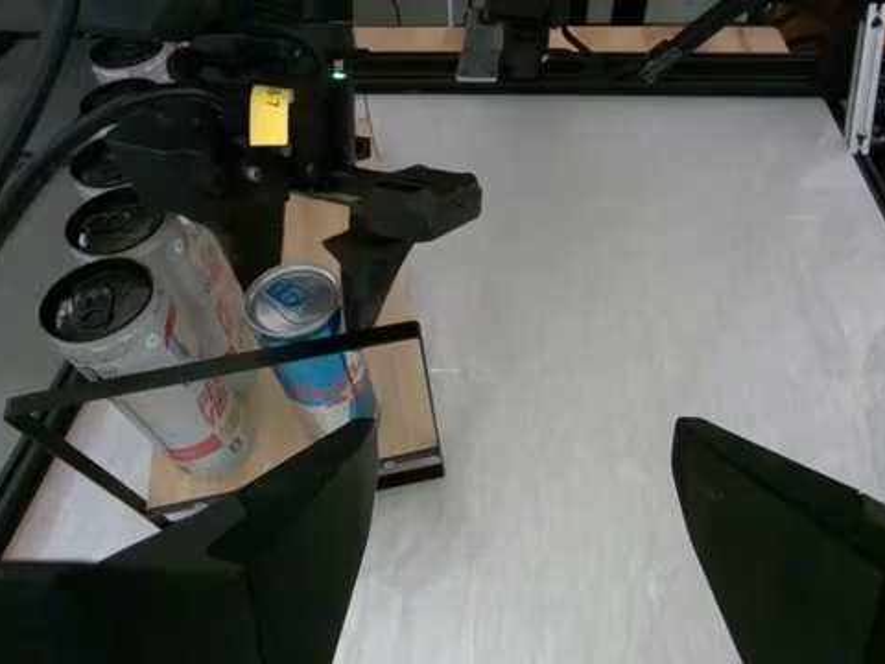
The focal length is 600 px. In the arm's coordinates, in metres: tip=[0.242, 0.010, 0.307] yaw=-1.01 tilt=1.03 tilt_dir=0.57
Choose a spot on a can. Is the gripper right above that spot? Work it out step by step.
Can: pixel (115, 321)
Where the gripper would land: below the picture
Error right in the picture ≈ -0.182 m
Error up in the picture ≈ 0.132 m
Picture right, in the arm's axes = (cos(yaw), sin(yaw)) = (cos(-1.01), sin(-1.01)) = (0.532, -0.847)
Picture up, in the arm's axes = (-sin(yaw), cos(yaw)) = (0.847, 0.532)
Move = error right × picture right + error up × picture up = -0.182 × (0.532, -0.847) + 0.132 × (0.847, 0.532) = (0.015, 0.224) m
New position = tip + move = (0.242, 0.010) + (0.015, 0.224) = (0.257, 0.234) m
Length of the move = √(0.015² + 0.224²) = 0.225 m
Lined up (within 0.02 m)? 0.225 ≥ 0.02, so no
